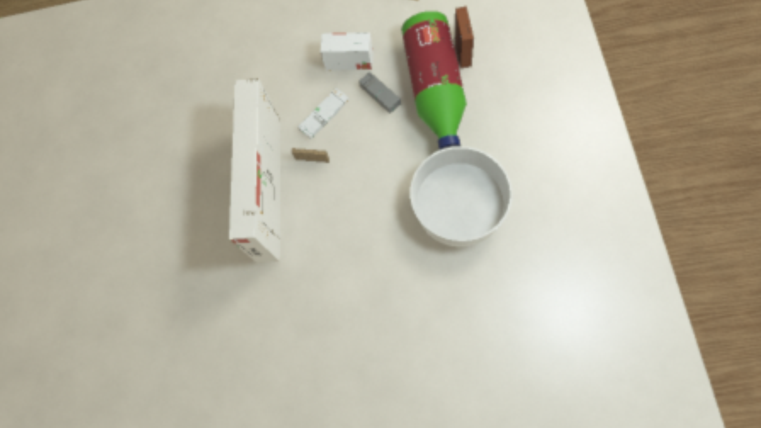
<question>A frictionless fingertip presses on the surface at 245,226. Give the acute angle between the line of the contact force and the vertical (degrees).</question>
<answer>about 2 deg</answer>
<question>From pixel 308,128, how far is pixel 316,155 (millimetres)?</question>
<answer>about 56mm</answer>
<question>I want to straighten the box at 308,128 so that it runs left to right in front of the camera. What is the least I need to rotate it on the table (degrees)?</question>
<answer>about 48 deg</answer>
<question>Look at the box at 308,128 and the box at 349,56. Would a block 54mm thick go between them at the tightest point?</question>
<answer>no</answer>
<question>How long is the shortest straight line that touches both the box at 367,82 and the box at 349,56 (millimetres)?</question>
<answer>about 13mm</answer>
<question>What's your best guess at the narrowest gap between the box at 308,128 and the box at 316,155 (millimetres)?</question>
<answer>about 28mm</answer>
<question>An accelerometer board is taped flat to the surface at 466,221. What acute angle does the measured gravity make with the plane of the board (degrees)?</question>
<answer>about 90 deg</answer>
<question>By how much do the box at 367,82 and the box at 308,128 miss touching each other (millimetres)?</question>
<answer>about 26mm</answer>
